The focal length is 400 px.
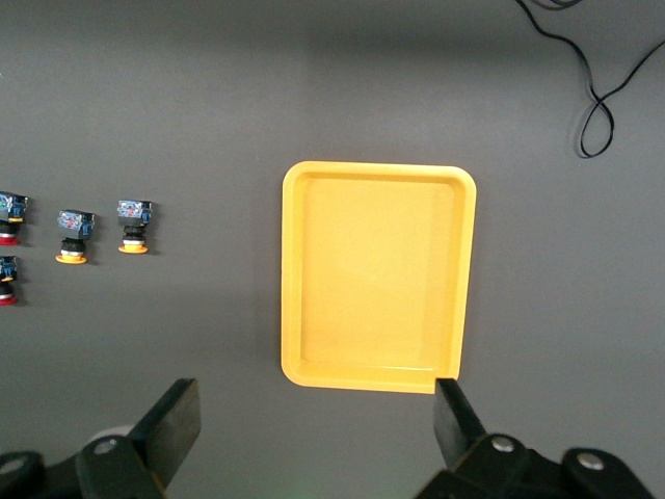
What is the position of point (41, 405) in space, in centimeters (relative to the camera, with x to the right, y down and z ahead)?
(-50.5, 26.6, 68.3)

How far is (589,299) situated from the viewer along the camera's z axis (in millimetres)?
587

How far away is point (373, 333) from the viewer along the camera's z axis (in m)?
0.617

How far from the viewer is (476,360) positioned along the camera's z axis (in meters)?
0.615

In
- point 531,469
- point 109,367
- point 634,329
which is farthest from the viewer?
point 109,367

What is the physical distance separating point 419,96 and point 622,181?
12.14 inches

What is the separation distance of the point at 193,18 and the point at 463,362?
63.9 cm

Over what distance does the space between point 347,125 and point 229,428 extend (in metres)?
0.521

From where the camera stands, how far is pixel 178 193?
1.982ft

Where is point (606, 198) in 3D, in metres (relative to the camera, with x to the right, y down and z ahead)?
(0.381, -0.075, 0.561)

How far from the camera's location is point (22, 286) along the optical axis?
2.127 feet

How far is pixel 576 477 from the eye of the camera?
0.090m

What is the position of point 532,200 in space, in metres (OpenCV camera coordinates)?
(0.280, -0.072, 0.568)

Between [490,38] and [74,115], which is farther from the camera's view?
[74,115]

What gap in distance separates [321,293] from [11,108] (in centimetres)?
54.2

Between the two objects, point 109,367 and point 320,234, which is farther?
point 109,367

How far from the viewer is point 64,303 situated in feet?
2.126

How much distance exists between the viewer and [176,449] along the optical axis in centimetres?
13.0

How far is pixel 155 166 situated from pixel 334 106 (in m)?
0.281

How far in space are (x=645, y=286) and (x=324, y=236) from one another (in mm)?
472

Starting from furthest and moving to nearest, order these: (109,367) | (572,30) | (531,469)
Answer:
(109,367), (572,30), (531,469)

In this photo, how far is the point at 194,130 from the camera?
0.586m

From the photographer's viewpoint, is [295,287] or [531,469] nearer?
[531,469]
